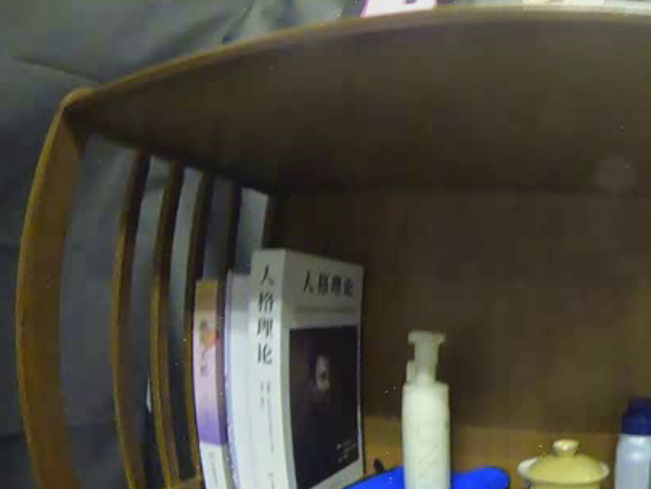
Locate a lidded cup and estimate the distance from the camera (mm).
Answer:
[563, 484], 346 mm

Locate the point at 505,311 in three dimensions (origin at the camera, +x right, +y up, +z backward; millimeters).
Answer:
(184, -78, -514)

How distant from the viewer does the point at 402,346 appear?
1.834ft

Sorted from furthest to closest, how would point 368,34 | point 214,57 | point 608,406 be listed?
point 608,406 → point 214,57 → point 368,34

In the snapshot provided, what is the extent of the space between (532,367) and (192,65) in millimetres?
446

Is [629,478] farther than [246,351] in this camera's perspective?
No

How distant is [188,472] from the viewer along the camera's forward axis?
0.481 m

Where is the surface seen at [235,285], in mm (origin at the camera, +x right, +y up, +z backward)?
(-84, -38, -481)

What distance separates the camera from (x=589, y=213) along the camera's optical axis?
0.492 metres

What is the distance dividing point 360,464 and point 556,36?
0.512 m

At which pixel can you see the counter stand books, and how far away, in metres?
(304,383), 0.463 metres

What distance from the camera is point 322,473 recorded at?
469 millimetres

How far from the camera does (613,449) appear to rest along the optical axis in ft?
1.418

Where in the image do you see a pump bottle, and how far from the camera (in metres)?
[426,423], 0.430 metres

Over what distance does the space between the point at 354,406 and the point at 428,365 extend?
5.43 inches

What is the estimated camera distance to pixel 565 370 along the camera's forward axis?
473 mm

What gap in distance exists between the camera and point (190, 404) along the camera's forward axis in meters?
0.492

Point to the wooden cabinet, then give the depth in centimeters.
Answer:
[497,134], 37.9 centimeters

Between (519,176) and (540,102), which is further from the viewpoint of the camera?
(519,176)

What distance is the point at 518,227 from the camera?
0.524 meters

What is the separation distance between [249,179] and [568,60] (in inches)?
15.42
